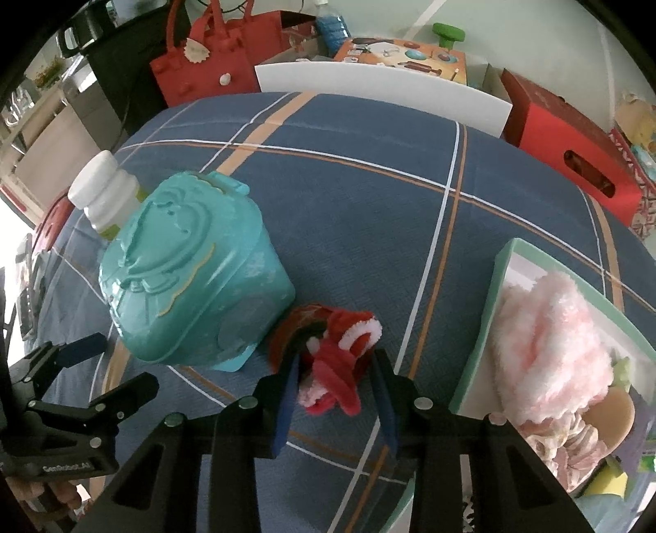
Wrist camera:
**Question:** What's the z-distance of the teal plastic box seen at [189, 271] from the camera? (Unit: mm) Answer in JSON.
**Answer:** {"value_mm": 78}

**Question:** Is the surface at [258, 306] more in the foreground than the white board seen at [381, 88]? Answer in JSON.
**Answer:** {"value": true}

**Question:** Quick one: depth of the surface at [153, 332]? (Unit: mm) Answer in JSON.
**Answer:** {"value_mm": 72}

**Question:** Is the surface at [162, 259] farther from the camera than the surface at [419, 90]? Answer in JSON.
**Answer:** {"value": false}

